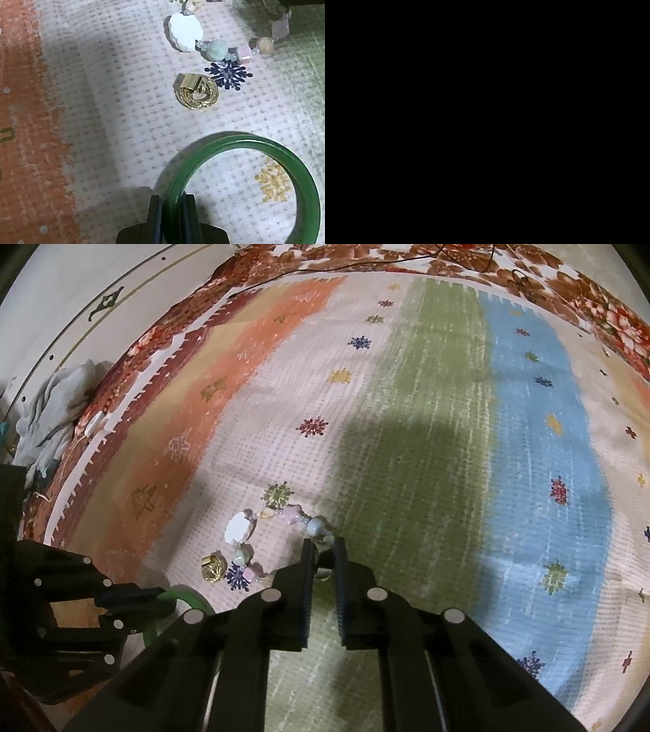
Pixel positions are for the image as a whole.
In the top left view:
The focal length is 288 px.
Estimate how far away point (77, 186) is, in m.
0.12
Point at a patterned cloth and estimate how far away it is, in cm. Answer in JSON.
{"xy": [26, 62], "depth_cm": 13.5}
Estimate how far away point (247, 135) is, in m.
0.13
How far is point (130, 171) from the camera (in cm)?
12.4
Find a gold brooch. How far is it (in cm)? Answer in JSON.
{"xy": [196, 94], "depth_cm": 13.7}
